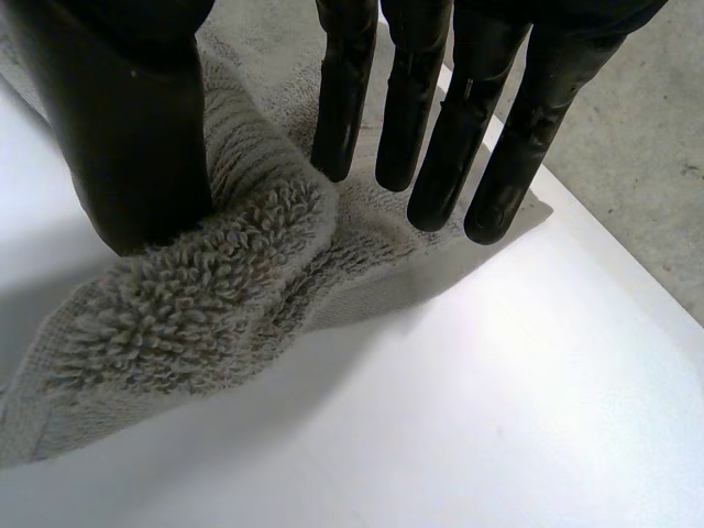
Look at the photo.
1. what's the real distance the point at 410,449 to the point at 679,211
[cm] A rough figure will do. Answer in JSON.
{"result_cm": 48}
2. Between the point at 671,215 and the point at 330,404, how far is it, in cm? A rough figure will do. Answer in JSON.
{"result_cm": 51}
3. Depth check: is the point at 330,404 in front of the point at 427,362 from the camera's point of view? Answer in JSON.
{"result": true}
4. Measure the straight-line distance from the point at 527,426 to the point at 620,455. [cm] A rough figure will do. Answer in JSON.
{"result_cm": 9}
